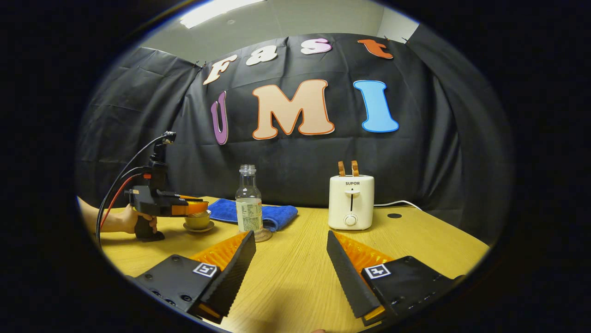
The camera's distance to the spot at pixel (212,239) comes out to 30.3 cm.
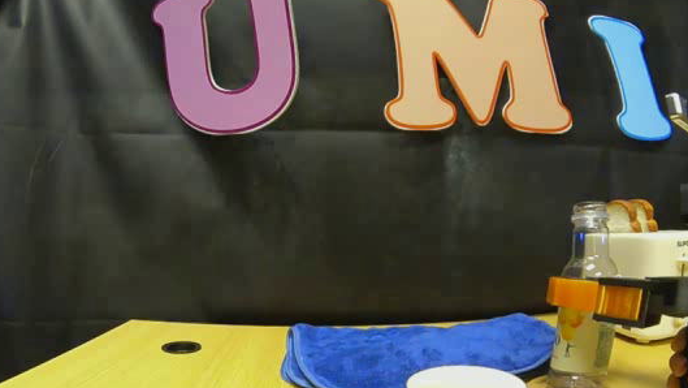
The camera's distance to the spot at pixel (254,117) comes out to 60.3 cm.
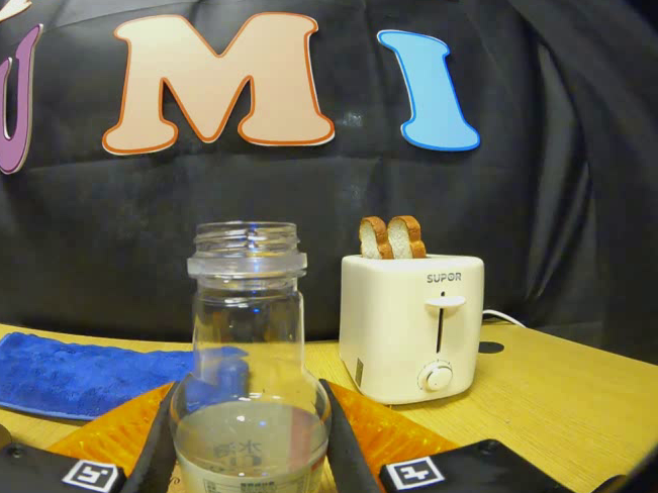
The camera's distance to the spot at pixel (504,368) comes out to 38.8 cm.
